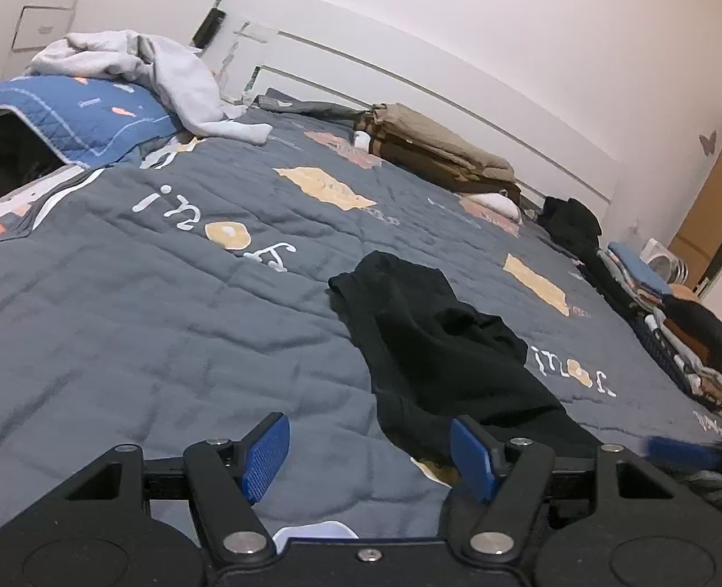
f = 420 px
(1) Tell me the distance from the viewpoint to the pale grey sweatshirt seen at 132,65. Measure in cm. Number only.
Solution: 69
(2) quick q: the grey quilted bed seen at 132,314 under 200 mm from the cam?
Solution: no
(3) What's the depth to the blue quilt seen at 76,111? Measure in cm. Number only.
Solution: 53
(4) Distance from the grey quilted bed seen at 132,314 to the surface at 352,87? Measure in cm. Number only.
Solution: 152
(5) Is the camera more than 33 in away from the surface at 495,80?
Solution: yes
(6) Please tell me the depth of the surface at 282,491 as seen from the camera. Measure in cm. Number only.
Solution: 23
